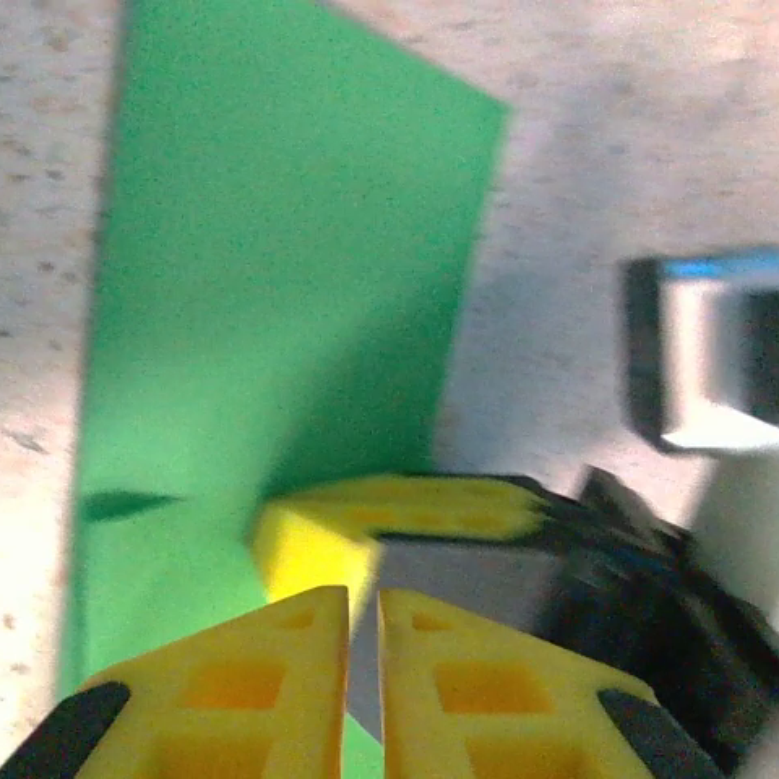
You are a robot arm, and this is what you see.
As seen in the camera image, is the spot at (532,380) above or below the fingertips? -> above
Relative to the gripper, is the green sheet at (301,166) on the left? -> yes
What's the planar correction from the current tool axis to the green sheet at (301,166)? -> 1.4 cm to the left and 5.4 cm up
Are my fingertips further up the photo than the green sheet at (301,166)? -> no
